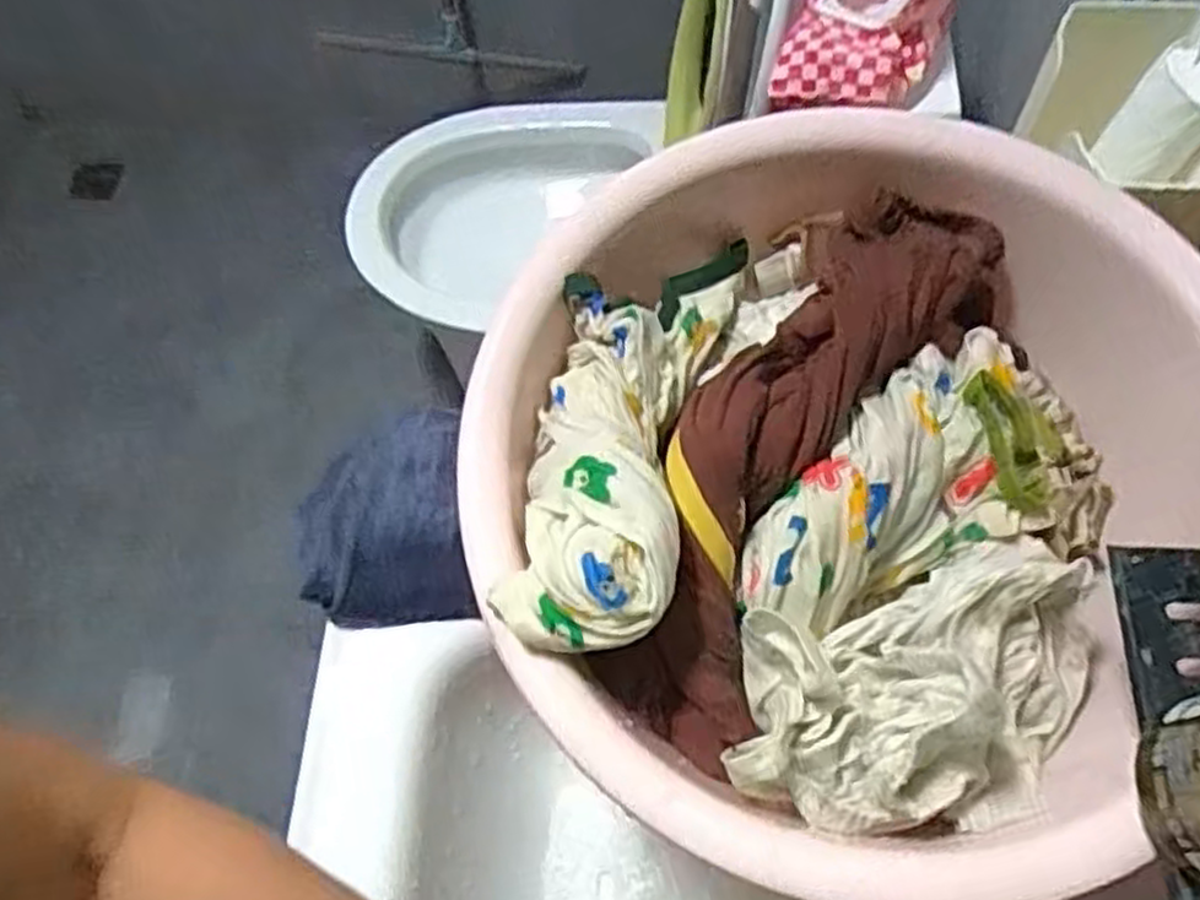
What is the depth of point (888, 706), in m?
0.37
